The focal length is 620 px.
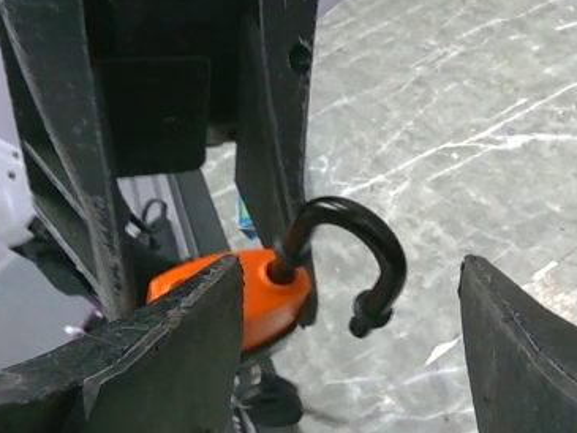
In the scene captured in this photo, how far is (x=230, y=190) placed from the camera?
67.8 centimetres

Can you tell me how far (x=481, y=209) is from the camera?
1.515 ft

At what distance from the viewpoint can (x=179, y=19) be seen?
0.20 meters

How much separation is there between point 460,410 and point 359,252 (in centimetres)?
16.7

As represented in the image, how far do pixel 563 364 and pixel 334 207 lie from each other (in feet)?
0.24

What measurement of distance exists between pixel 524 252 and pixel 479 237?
0.127ft

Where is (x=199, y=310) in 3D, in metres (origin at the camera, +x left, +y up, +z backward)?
(0.015, -0.017, -0.115)

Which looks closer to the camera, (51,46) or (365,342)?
(51,46)

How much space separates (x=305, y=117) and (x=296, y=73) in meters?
0.01

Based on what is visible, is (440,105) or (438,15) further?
(438,15)

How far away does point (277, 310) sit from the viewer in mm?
171

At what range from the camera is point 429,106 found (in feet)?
1.86

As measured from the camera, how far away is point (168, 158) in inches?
9.13

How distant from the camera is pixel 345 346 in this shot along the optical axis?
464 millimetres

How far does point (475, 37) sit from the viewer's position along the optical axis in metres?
0.59

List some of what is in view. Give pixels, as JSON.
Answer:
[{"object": "shackle", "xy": [359, 259]}]

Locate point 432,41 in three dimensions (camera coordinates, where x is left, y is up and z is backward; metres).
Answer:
(-0.148, 0.180, -0.622)

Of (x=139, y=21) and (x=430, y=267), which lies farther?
(x=430, y=267)
